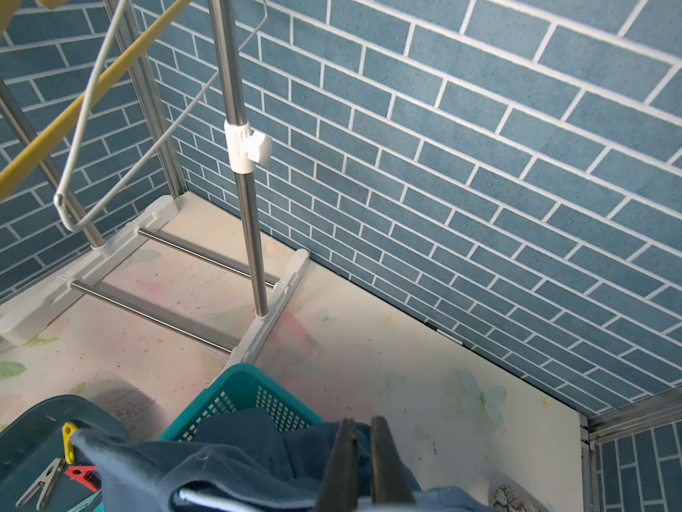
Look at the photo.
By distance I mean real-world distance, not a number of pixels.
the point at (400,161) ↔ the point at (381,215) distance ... 12 cm
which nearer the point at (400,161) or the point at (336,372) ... the point at (400,161)
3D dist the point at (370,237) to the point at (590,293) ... 40 cm
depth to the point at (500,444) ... 54 cm
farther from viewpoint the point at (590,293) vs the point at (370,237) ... the point at (370,237)
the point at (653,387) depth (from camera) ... 48 cm
